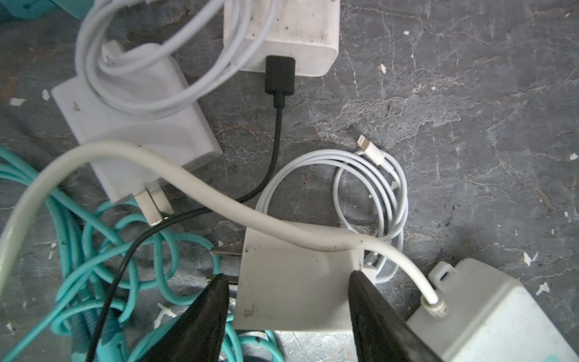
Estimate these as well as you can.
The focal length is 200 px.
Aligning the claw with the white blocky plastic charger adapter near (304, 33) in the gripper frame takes 1cm to the right and 10cm up.
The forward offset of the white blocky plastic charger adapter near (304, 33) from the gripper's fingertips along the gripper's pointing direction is 5cm.
